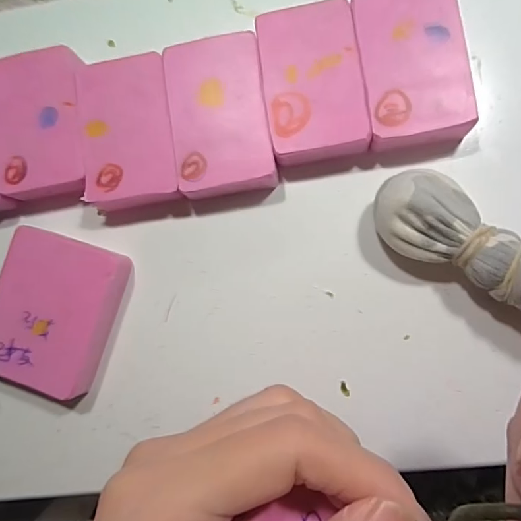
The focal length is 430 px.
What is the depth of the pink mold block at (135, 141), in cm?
20.9
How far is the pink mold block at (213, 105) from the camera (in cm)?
20.4
